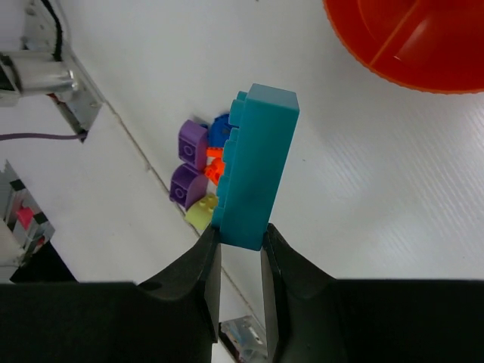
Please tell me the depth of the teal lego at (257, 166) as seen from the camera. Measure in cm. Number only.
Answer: 11.6
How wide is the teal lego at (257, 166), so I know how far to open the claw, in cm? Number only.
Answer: 2.4
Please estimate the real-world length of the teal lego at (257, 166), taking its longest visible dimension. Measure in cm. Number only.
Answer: 7.0
